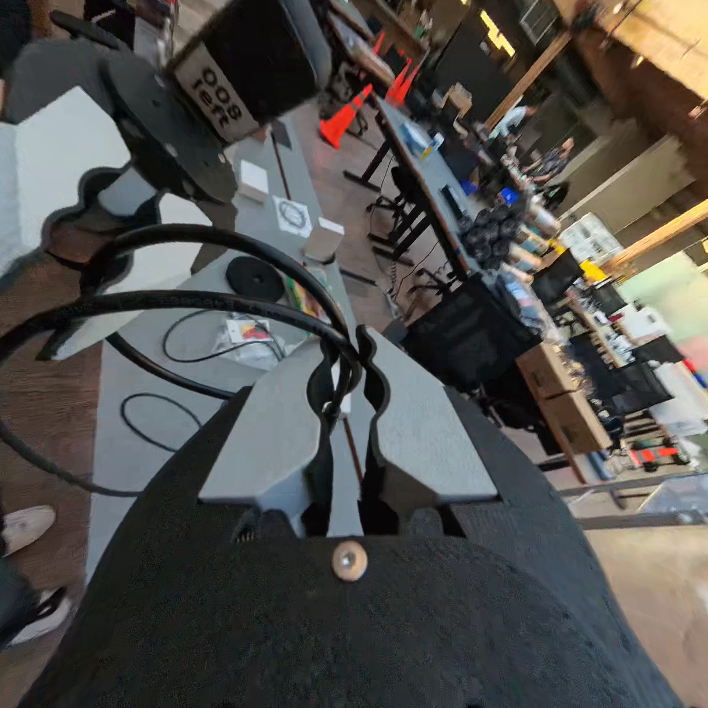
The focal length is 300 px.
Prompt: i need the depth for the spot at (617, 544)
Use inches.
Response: 110.7

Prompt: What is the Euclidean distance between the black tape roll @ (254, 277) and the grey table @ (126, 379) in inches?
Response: 18.8

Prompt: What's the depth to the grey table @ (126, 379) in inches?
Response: 25.8

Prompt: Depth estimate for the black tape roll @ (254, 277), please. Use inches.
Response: 38.5

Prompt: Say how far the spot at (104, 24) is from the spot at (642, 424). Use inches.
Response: 220.3

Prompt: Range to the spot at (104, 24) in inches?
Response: 67.1

